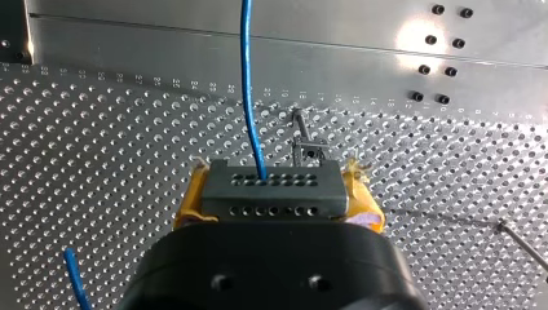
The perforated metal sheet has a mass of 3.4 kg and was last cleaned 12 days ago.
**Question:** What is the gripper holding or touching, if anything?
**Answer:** It looks to be touching the blue cable.

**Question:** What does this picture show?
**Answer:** A dark gripper with a blue cable running by it is seen over a shiny metal surface covered in rows of small holes, with thin metal rods on it.

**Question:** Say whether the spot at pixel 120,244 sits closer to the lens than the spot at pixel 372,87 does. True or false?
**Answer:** false

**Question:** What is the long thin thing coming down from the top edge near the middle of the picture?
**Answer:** A blue cable

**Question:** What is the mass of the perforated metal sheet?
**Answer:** The perforated metal sheet has a mass of 3.4 kg.

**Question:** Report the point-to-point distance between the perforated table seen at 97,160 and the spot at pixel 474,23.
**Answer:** 44.4 centimeters

